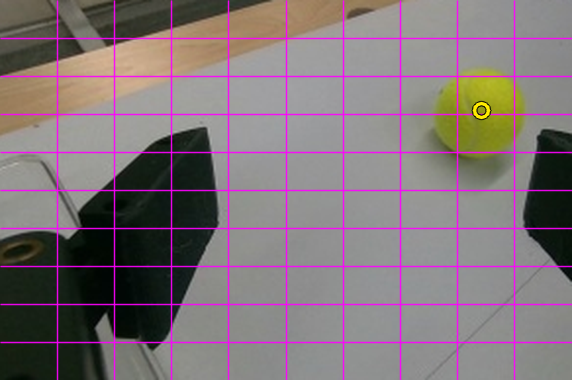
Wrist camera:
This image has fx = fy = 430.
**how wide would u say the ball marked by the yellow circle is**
Roughly 6.3 cm.

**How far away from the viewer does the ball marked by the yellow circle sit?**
Roughly 29.4 cm.

